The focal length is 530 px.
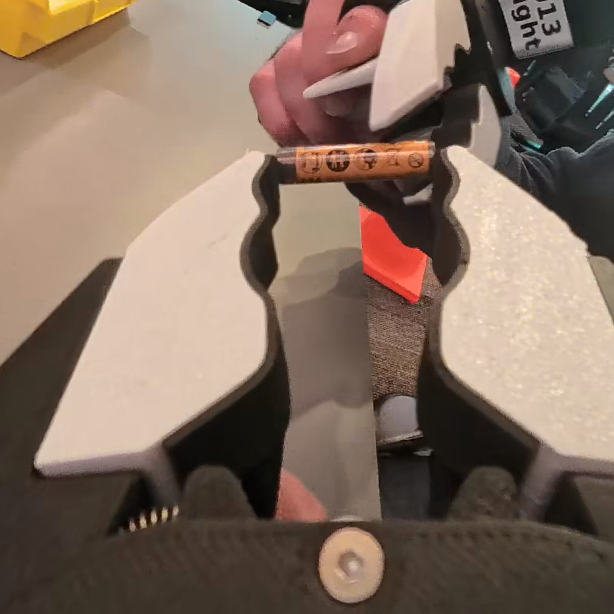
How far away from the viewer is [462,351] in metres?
0.075

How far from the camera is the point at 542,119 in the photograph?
7.515 ft

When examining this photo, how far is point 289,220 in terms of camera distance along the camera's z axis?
407mm

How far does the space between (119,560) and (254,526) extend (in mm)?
12

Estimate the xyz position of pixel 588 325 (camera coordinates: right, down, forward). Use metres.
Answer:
(0.042, 0.002, 0.077)

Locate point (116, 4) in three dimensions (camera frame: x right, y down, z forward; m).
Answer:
(-0.167, -0.266, 0.438)

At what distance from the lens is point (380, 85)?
0.463ft

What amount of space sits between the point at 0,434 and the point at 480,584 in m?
0.057

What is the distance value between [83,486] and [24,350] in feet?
0.082

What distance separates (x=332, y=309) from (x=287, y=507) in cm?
13.6

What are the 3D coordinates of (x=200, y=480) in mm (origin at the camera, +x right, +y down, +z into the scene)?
(-11, 18, 65)

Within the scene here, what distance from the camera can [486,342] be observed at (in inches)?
2.99

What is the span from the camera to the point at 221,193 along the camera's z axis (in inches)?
4.22

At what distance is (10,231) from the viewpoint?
11.55 inches

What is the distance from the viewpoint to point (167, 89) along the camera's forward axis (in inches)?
17.83

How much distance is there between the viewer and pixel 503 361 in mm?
74
